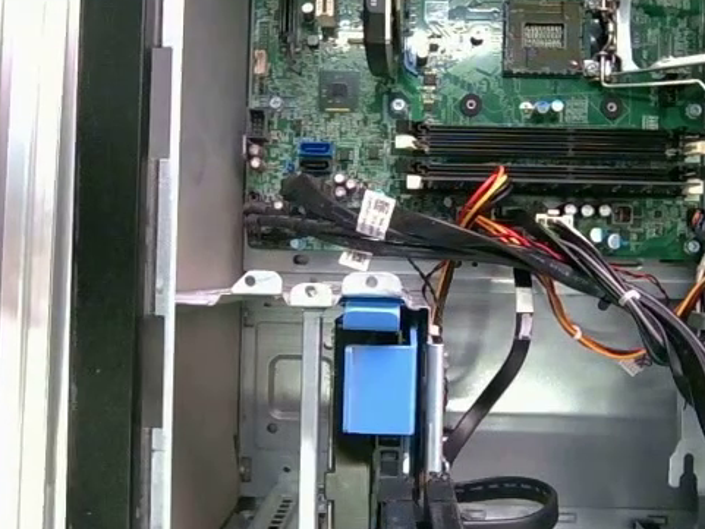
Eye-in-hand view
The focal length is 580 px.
Question: What's the distance from my viewpoint to the blue-framed grey disk located at (378, 383)? (Unit: centimeters) Round it.
Answer: 17 centimetres.

Question: What's the distance from my viewpoint to the point at (280, 154)? (Unit: centimeters) Round it.
Answer: 32 centimetres.

Question: What's the distance from my viewpoint to the point at (443, 179)? (Unit: centimeters) Round it.
Answer: 29 centimetres.

Question: What's the distance from my viewpoint to the point at (249, 189)? (Unit: centimeters) Round it.
Answer: 32 centimetres.

